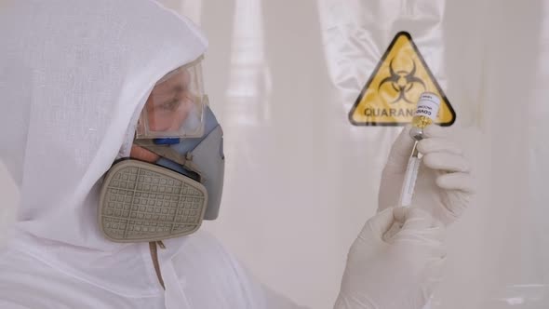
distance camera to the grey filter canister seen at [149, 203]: 0.777 m
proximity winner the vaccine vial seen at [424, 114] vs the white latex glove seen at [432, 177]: the vaccine vial
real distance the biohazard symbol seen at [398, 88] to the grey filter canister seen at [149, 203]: 0.507 m
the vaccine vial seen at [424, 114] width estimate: 0.019 m
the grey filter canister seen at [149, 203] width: 0.092 m
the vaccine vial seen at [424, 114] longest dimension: 0.043 m
